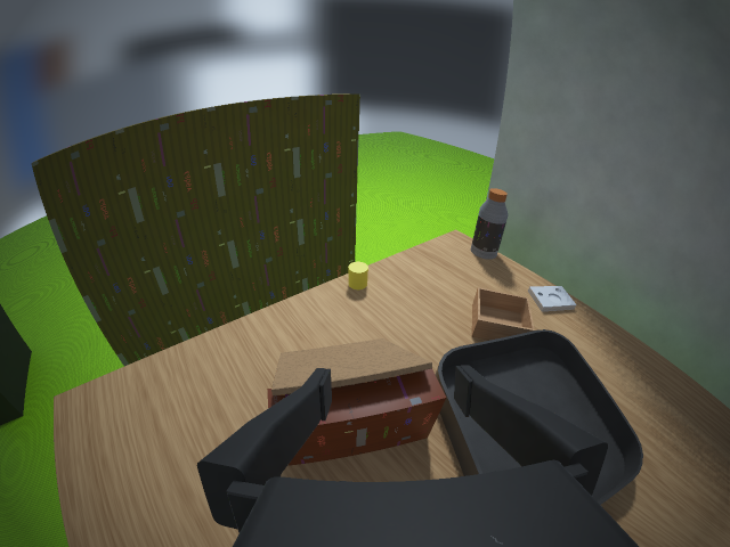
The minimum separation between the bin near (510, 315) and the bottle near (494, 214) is 0.132 metres.
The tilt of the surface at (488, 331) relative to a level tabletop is 90 deg.
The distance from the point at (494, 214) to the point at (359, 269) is 0.238 metres.
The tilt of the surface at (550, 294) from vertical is 83 deg.
